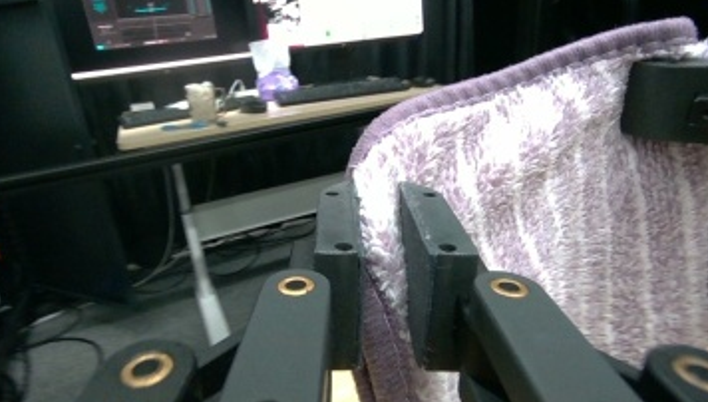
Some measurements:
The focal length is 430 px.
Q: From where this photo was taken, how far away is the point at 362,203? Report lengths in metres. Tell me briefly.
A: 0.102 meters from the camera.
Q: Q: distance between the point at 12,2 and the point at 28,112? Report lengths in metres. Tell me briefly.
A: ~0.320 meters
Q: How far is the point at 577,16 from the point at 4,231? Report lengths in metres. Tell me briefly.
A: Straight line: 2.097 meters.
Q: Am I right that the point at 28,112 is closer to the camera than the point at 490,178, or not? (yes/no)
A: no
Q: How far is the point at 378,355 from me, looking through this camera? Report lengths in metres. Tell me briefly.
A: Estimated at 0.091 meters.
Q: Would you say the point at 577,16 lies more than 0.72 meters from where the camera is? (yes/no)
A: yes
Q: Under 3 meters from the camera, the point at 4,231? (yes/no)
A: yes
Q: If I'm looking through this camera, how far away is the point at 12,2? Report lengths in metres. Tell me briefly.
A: It's roughly 1.183 meters from the lens.
